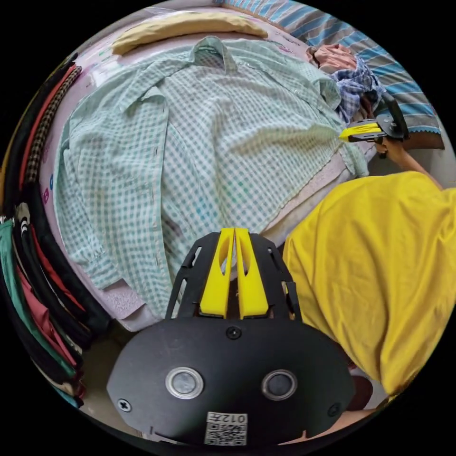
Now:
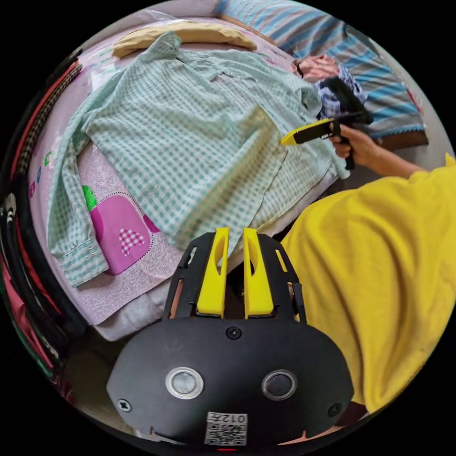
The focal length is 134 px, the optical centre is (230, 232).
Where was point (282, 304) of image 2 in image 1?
on the gripper
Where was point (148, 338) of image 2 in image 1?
on the gripper
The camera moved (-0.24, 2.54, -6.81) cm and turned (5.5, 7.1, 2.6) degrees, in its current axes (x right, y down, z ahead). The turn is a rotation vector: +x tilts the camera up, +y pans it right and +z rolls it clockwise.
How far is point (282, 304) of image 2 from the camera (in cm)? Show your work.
Same point in image 1: it moves with the camera, so can't triangulate
Depth ≈ 6.3 cm
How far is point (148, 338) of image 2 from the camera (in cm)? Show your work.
Same point in image 1: it moves with the camera, so can't triangulate
Depth ≈ 4.1 cm
